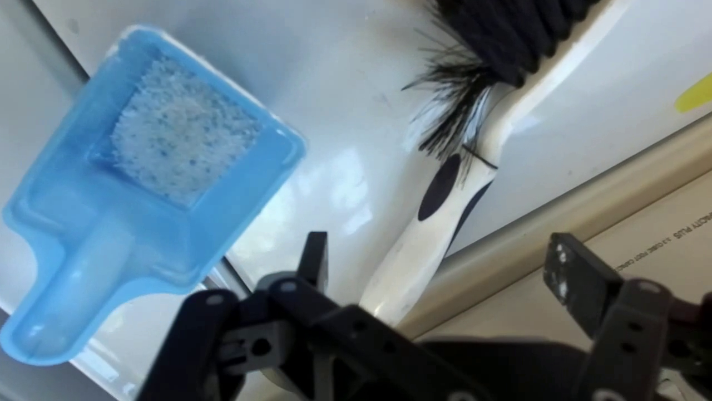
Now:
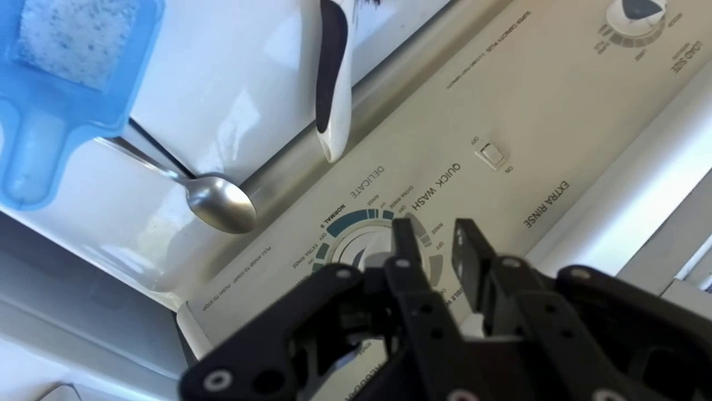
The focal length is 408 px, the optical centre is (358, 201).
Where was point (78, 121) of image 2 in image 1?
[143, 264]
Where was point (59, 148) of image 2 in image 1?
[106, 294]
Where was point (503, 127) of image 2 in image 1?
hidden
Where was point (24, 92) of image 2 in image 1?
[89, 214]
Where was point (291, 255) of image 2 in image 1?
out of view
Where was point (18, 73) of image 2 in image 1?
[93, 180]
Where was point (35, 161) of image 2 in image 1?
[70, 304]
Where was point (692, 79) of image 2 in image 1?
out of view
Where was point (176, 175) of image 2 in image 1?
hidden
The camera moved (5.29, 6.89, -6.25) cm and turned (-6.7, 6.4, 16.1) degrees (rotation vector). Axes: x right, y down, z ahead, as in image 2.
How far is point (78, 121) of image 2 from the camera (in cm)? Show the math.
Same point in image 1: (143, 264)
Lens distortion: small
Corrected for the turn = (143, 264) rotated by (6.7, -6.4, -16.1) degrees = (108, 285)
Disparity in y = 285 - 121 = 164 px
Pixels from centre = 285 - 201 = 84 px
Depth = (focal length × move down - pixels from centre × move ahead) / disparity = (408 × 6.89 - 84 × (-6.25)) / 164 = (2811.12 - (-525)) / 164 = 3336.12 / 164 = 20.3 cm
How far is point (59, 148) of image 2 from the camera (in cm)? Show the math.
Same point in image 1: (106, 294)
Lens distortion: small
Corrected for the turn = (106, 294) rotated by (6.7, -6.4, -16.1) degrees = (80, 326)
Disparity in y = 326 - 148 = 178 px
Pixels from centre = 326 - 201 = 125 px
Depth = (focal length × move down - pixels from centre × move ahead) / disparity = (408 × 6.89 - 125 × (-6.25)) / 178 = (2811.12 - (-781.25)) / 178 = 3592.37 / 178 = 20.2 cm
